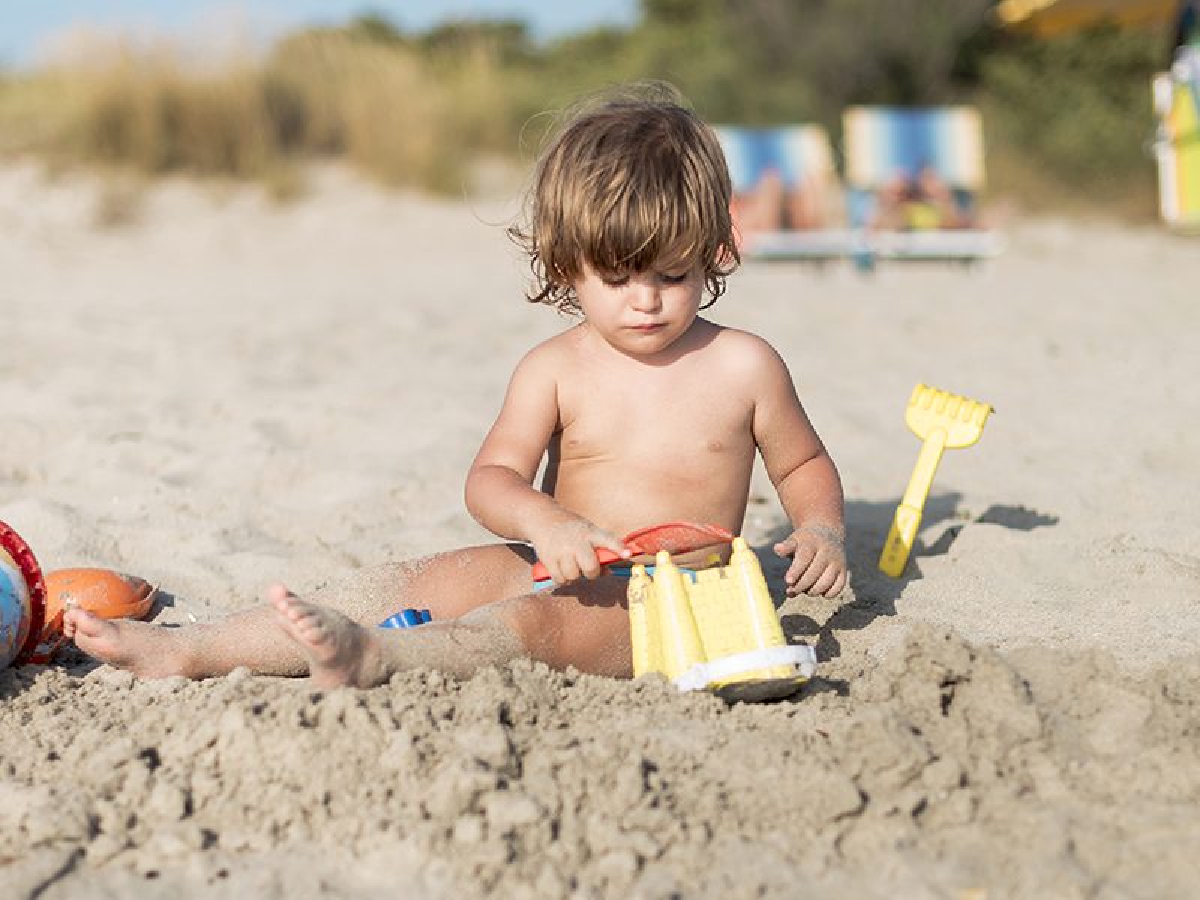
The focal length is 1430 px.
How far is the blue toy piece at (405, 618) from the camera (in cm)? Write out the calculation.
Opposite edges: (380, 623), (432, 617)
Actual size: about 8.6 cm
Apparent size = sqrt((432 - 380)^2 + (623 - 617)^2) = 52 px
Depth = focal length * actual size / apparent size = 1430 * 8.6 / 52 = 236.5 cm
